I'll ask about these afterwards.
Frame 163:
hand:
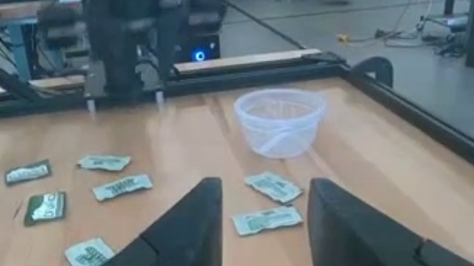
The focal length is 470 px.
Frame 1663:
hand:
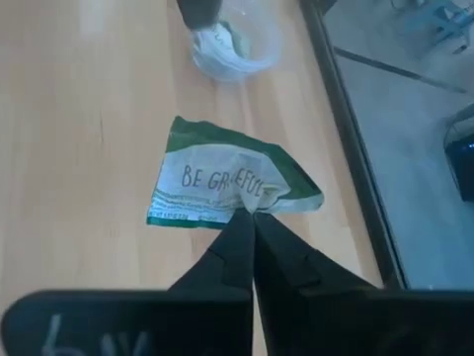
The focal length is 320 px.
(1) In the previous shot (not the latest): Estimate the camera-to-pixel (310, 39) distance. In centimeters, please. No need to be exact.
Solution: 406 cm.
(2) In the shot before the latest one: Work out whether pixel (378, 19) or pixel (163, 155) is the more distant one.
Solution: Pixel (378, 19).
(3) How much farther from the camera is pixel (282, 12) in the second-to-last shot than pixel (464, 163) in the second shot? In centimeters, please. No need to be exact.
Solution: 208 cm.
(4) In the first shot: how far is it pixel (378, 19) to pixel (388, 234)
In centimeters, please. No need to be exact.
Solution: 493 cm.
